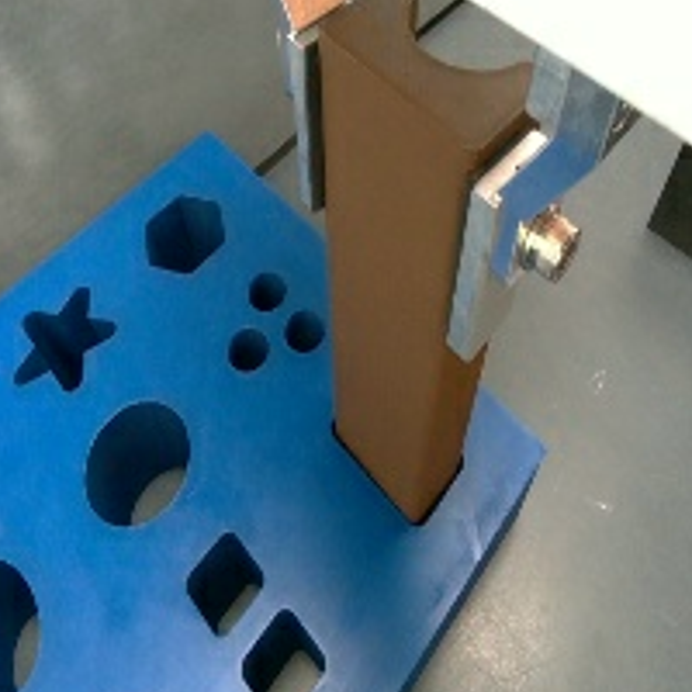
Q1. How far does pixel (482, 548) lie from the point of view of this shot? Use a full sentence.
A1. From the viewpoint of this photo, pixel (482, 548) is 0.206 m away.

Q2. Locate a blue board and estimate the distance from the camera (meters).
A2. (140, 482), 0.271 m

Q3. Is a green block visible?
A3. No

